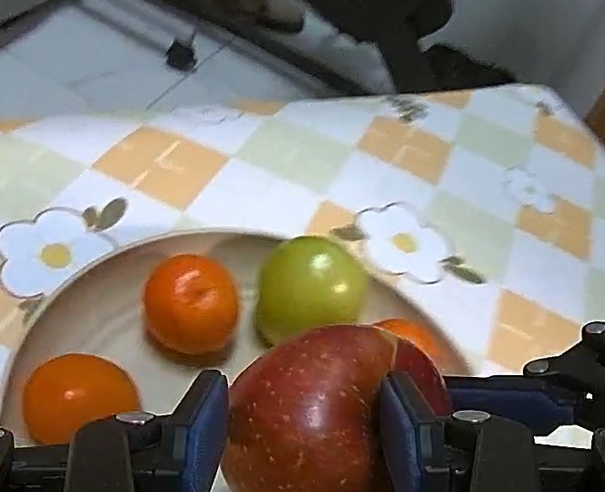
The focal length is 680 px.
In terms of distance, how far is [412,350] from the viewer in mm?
178

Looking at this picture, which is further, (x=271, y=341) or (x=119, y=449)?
(x=271, y=341)

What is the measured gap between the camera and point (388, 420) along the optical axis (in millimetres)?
140

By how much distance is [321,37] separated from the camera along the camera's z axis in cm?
140.6

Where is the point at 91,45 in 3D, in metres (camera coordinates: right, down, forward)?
(-0.391, -0.371, 1.189)

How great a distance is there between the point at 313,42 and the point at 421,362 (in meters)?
1.293

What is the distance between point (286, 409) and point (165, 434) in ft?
0.136

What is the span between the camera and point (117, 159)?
0.349 m

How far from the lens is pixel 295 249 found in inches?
10.95

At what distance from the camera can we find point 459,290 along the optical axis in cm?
36.0

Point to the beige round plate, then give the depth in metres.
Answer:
(59, 318), 0.248 metres

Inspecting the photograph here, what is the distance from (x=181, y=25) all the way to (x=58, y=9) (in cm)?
26.7

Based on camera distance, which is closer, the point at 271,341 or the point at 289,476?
the point at 289,476

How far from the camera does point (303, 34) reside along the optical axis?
4.573ft

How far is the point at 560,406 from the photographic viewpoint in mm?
188

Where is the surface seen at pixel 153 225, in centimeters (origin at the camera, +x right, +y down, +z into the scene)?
(-7.2, -1.0, 32.5)

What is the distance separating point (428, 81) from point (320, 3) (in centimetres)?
24.2
